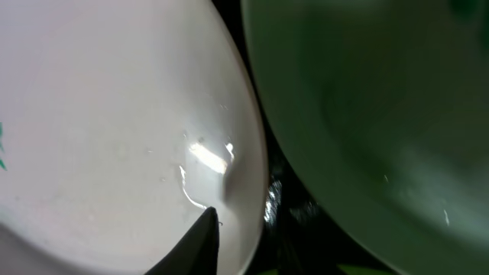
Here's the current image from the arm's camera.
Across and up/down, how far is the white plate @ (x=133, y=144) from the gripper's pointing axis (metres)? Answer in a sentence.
It's 0.045 m to the left and 0.025 m up in the gripper's frame.
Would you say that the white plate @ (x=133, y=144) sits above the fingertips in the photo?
Yes.
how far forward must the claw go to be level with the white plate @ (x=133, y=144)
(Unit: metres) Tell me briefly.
The white plate @ (x=133, y=144) is 0.020 m ahead.
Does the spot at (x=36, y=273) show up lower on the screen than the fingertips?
Yes.
